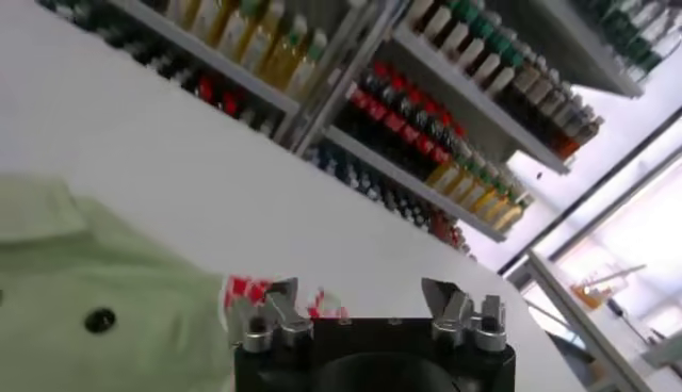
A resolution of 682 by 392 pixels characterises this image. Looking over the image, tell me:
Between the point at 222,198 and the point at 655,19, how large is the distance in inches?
59.91

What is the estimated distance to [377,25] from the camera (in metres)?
0.89

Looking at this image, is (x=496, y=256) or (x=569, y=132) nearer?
(x=569, y=132)

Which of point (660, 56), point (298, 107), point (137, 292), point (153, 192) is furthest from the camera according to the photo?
point (660, 56)

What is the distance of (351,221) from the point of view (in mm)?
529

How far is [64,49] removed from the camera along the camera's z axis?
40.2 centimetres

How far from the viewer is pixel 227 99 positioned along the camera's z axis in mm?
1073

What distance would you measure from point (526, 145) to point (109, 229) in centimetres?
131.0

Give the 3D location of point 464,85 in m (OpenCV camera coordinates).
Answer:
(0.391, -0.369, 1.116)

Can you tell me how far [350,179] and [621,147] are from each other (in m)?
1.64

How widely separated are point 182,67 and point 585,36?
4.267 feet

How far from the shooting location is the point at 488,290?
0.67 m

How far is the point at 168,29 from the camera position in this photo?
91.8 cm

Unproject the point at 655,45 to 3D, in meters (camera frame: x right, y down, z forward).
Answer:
(1.070, -0.531, 1.189)

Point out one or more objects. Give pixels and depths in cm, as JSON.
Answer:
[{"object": "green cloth", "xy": [101, 319], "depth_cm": 21.3}]

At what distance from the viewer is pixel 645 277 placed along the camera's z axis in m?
2.54

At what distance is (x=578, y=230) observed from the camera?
2283 mm

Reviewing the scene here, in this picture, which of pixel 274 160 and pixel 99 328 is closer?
pixel 99 328
